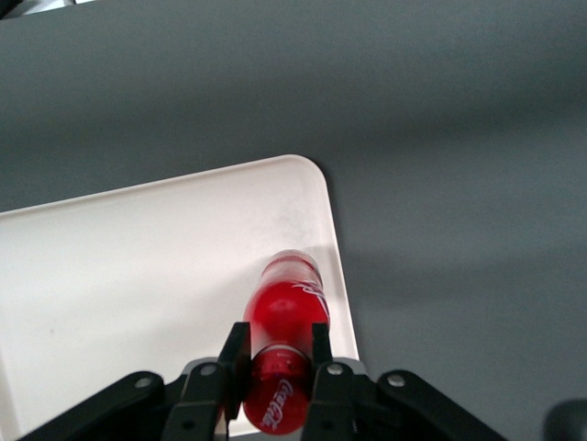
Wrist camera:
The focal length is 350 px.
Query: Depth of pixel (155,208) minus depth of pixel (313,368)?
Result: Roughly 9.2 in.
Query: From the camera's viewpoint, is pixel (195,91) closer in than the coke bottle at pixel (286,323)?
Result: no
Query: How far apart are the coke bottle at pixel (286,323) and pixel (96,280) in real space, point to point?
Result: ~10.5 in
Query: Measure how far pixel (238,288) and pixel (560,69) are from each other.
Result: Somewhere around 14.8 in.
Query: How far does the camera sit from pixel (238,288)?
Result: I'd estimate 13.9 in.
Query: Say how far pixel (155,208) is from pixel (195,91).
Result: The distance is about 4.7 in.
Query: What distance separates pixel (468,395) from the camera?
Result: Around 14.0 in.
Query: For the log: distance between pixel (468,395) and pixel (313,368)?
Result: roughly 12.7 in
